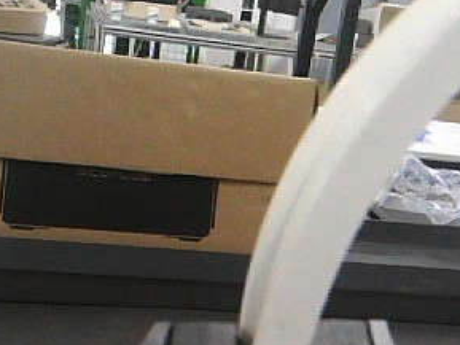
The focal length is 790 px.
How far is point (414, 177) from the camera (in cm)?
172.7
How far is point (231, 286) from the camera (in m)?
0.92
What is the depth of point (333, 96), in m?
0.10
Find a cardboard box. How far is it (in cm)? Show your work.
Location: (34, 142)
Edges: (86, 240), (109, 56)
Apparent span = √((109 − 86)² + (240 − 56)²) = 185 px
True span ≈ 20.8 cm
Distance = focal length × true span / apparent span = 790 × 20.8 / 185 = 88.8 cm
